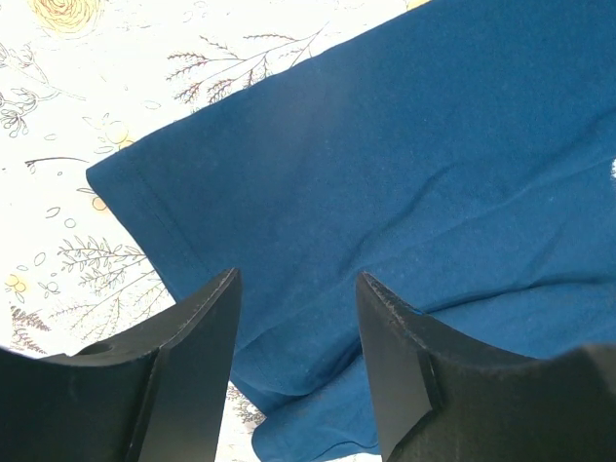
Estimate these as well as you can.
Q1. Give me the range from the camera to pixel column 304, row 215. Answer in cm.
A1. 21.9cm

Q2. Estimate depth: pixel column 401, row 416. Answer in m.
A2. 0.083m

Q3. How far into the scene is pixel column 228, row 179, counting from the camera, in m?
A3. 0.211m

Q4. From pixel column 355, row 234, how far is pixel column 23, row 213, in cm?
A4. 19.0cm

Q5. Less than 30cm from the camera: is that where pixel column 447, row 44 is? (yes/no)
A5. yes

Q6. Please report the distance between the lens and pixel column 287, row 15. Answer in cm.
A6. 18.8cm

